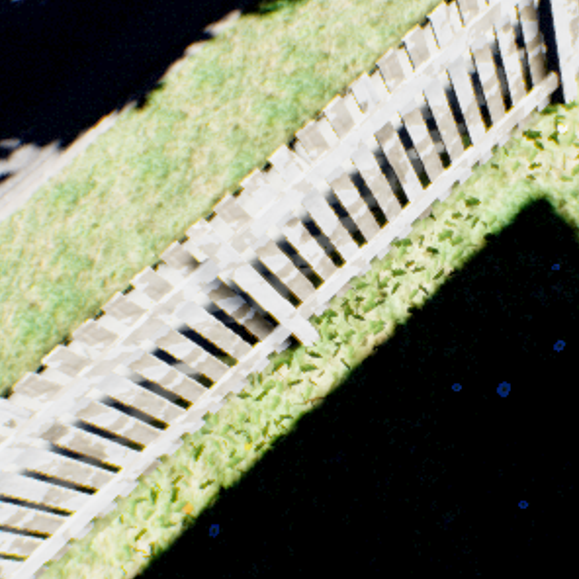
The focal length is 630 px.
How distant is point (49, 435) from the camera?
12.2 feet

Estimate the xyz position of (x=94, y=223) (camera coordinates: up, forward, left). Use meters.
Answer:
(0.55, 5.94, 1.62)

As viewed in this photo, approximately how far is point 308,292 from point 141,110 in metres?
3.29

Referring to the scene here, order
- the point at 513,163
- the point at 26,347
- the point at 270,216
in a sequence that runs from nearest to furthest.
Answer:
the point at 270,216 → the point at 513,163 → the point at 26,347

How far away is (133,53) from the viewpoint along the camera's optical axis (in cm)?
735

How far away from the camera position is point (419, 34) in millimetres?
3410

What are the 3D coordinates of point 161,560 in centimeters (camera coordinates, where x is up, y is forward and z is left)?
(-166, 394, 74)

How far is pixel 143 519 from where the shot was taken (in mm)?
4279

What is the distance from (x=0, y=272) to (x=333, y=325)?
3405mm

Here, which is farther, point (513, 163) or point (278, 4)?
point (278, 4)

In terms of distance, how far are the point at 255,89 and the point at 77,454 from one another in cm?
338

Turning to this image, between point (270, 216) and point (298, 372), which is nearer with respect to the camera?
point (270, 216)

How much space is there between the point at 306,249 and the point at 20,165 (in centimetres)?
447

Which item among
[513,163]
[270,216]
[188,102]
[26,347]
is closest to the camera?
[270,216]

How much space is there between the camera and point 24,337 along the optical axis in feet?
18.4

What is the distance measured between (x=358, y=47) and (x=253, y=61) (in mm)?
1086

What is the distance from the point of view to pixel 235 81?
606cm

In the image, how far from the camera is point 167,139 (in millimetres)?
6083

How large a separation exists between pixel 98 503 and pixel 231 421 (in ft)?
3.07

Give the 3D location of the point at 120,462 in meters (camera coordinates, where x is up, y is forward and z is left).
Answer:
(-1.09, 4.13, 1.01)

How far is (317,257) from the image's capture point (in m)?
3.99

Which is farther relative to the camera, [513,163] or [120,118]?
[120,118]

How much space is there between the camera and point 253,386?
4362mm
